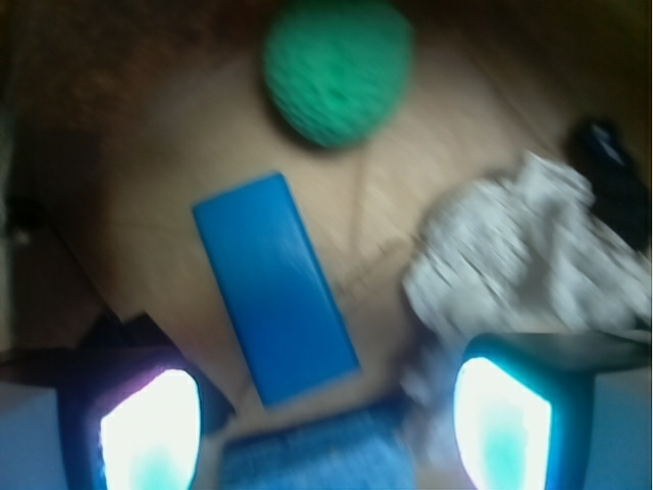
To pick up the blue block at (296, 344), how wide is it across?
2.7 cm

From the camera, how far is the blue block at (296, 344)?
9.2 cm

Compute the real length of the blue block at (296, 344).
5.8 cm

